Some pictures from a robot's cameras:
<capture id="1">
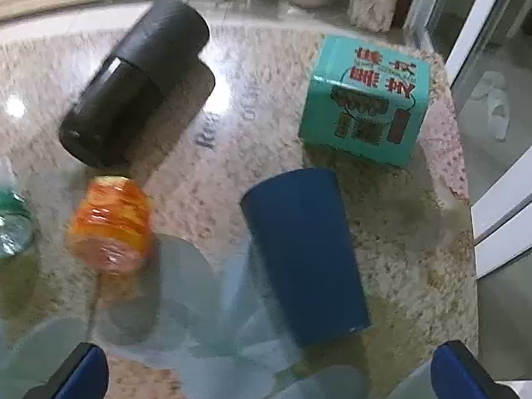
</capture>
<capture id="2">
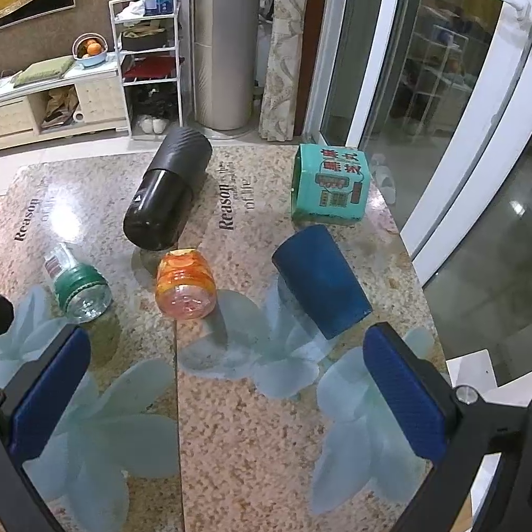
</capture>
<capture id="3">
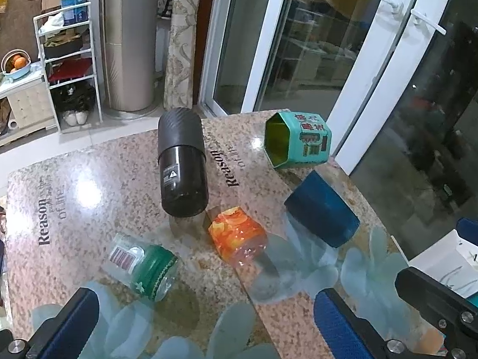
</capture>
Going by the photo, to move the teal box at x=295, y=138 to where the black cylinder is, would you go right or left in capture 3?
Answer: Left
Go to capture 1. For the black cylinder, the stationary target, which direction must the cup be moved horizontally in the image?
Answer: Left
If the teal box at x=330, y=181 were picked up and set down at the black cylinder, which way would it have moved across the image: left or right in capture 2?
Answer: Left
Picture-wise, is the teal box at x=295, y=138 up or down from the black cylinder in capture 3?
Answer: Up
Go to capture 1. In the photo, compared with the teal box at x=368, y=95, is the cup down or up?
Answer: Down
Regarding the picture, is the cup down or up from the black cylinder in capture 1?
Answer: Down
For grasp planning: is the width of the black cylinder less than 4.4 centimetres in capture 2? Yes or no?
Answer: No
